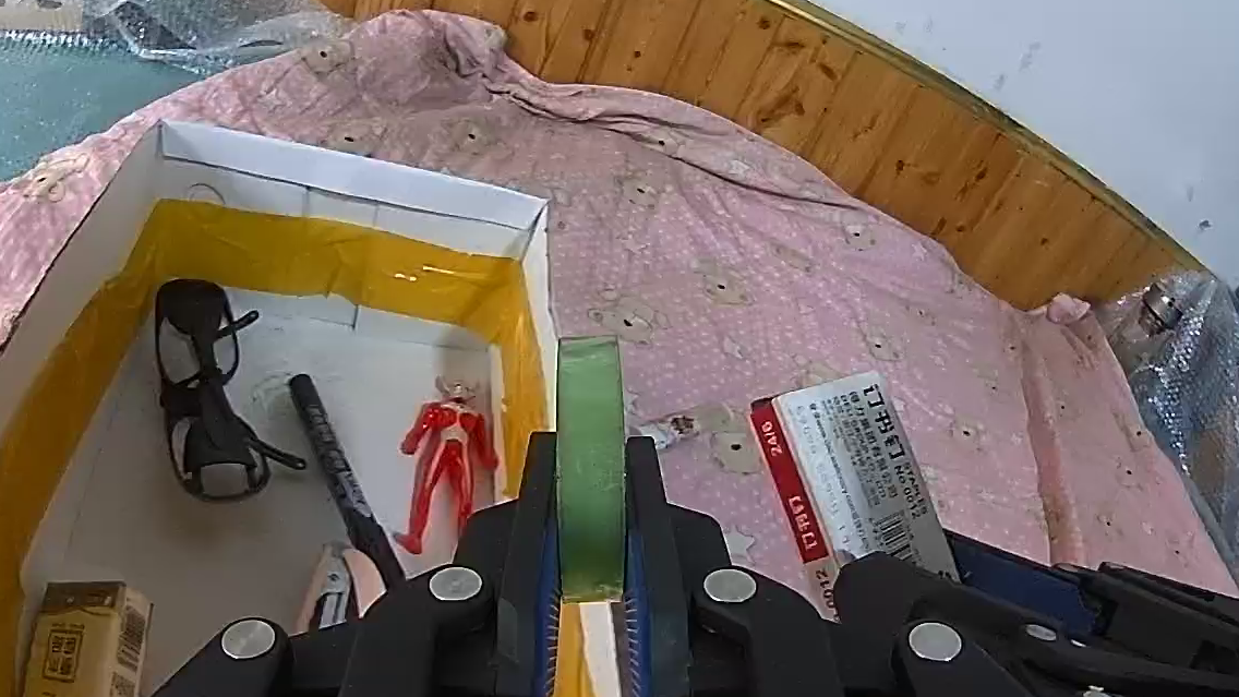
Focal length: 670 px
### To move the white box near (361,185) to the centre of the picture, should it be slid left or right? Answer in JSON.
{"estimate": "right"}

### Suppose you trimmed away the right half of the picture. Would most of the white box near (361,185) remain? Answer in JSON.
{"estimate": "yes"}

